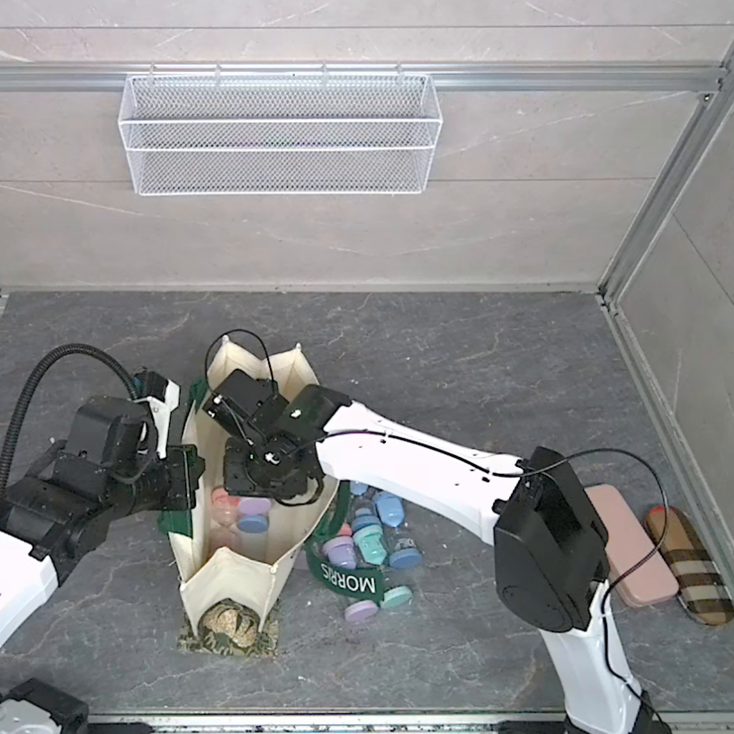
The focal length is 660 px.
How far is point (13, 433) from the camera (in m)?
0.556
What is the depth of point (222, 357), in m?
0.851
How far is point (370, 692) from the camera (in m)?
0.803
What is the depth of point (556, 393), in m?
1.087
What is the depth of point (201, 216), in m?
1.162
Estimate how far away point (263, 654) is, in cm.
82.1
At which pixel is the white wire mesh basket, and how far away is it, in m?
(219, 146), 0.899 m
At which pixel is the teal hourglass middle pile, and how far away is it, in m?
(367, 536), 0.891 m
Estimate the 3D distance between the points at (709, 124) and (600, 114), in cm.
15.4
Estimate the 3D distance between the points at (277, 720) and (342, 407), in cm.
42.1
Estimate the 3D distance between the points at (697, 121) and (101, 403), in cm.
97.4
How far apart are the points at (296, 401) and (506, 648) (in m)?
0.465
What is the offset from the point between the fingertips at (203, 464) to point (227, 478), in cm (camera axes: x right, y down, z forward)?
2.9, 1.5, -0.7
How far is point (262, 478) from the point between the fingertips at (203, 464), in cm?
8.1
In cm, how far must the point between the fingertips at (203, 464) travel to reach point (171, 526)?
9.7
